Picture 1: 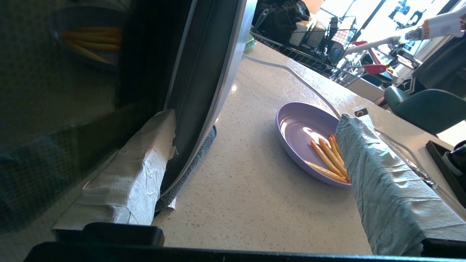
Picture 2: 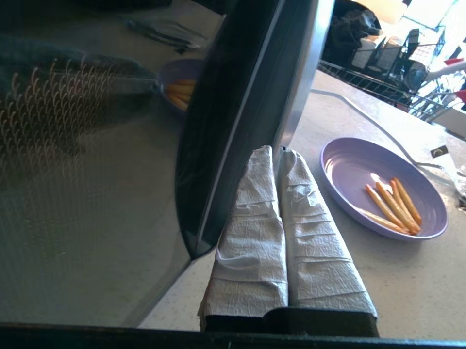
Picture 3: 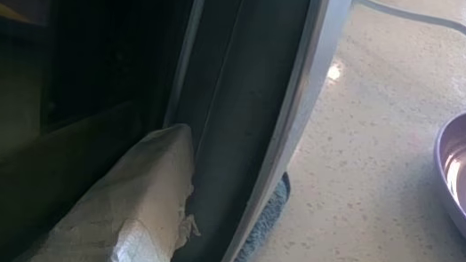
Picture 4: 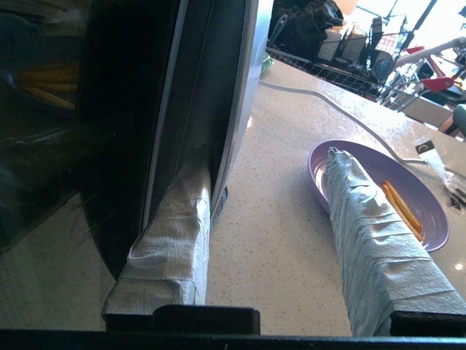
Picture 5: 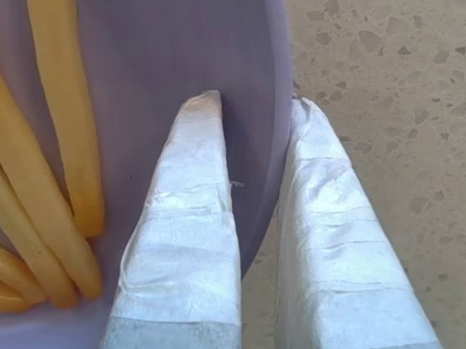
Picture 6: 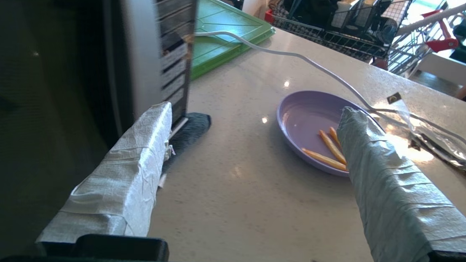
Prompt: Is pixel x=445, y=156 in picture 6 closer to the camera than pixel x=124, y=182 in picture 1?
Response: Nope.

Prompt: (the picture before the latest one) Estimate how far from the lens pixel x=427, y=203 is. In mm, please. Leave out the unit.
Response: 158

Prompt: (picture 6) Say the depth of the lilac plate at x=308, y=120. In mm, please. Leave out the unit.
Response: 489

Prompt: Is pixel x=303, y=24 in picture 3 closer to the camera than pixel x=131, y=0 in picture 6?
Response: Yep.

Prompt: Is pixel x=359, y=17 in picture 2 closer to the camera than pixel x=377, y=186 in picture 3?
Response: Nope.

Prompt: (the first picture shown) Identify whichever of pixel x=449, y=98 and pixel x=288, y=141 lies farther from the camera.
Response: pixel x=449, y=98

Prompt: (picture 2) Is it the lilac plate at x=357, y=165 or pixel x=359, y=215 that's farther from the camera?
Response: lilac plate at x=357, y=165

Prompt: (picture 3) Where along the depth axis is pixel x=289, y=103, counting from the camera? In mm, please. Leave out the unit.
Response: 128

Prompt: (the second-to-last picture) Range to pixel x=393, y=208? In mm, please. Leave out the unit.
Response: 159

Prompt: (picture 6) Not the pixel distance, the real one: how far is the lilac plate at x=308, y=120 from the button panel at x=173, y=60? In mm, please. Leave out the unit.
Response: 308

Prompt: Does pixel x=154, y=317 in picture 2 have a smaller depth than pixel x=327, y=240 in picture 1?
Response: Yep.

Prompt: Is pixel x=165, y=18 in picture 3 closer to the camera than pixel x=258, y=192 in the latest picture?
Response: Yep.

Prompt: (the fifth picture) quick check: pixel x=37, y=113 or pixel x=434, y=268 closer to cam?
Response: pixel x=37, y=113

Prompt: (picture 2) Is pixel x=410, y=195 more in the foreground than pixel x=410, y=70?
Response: Yep.

